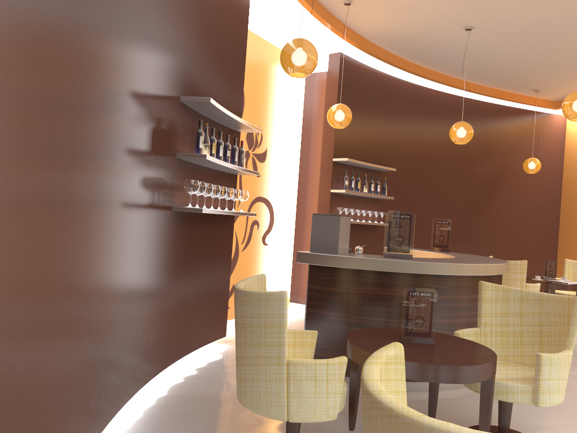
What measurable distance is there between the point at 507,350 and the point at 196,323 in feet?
8.63

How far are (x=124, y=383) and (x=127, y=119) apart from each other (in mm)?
1658

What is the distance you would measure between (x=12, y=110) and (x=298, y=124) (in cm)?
655

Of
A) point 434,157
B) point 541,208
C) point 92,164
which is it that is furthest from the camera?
point 541,208

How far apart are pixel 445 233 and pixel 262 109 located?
116 inches

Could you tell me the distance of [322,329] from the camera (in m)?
4.27

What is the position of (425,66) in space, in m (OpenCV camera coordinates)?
(2.23, -2.44, 8.14)

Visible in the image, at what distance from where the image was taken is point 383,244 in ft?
26.6

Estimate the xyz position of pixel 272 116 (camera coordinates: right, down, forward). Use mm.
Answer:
(-228, -1414, 7103)

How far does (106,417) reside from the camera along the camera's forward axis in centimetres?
289

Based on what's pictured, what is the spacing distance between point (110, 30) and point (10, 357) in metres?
1.65

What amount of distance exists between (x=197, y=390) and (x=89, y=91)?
8.30ft

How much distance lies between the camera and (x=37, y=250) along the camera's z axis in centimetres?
166

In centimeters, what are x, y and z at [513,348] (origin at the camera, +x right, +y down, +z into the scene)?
(162, 95, 360)

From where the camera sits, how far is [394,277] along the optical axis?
4163mm

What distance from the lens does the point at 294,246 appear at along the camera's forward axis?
27.1 ft

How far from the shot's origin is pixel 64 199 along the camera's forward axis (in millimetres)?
1940

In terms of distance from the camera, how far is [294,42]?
149 inches

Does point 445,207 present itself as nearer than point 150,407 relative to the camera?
No

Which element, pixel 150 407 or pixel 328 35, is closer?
pixel 150 407

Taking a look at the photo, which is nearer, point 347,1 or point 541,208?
point 347,1

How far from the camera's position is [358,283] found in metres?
4.19

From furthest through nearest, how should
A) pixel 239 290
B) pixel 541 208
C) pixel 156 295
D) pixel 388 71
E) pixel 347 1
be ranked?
pixel 541 208 → pixel 388 71 → pixel 347 1 → pixel 156 295 → pixel 239 290
